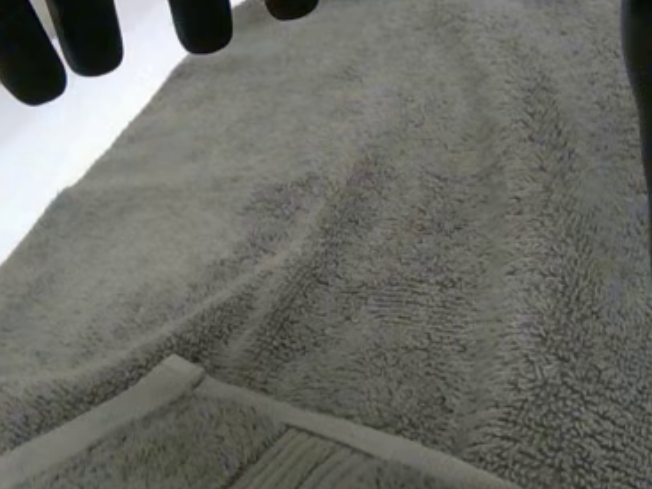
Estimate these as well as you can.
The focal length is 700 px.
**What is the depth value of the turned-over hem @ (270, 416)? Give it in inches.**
7.8 in.

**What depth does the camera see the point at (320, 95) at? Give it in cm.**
35.9 cm.

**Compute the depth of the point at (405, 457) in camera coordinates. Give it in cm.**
17.3 cm.

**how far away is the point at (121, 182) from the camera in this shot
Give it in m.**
0.377 m.

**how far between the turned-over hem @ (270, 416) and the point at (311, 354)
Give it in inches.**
1.0 in.

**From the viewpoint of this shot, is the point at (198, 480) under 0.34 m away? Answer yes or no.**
Yes.

